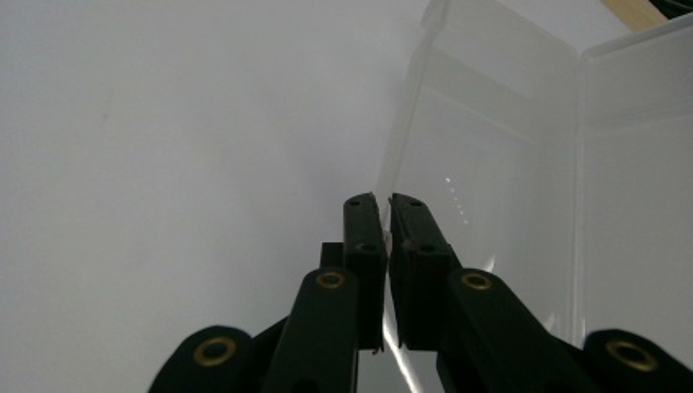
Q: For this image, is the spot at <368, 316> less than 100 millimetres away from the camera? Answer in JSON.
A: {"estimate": true}
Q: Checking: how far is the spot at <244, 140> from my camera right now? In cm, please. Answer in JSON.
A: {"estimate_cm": 16.0}
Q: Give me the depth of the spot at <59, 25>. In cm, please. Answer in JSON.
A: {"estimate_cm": 16.3}
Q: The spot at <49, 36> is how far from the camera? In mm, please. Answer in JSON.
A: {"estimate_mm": 160}
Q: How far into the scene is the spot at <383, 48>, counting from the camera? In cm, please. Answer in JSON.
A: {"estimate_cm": 19.6}
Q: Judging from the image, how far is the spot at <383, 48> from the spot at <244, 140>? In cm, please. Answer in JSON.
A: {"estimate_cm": 9.4}
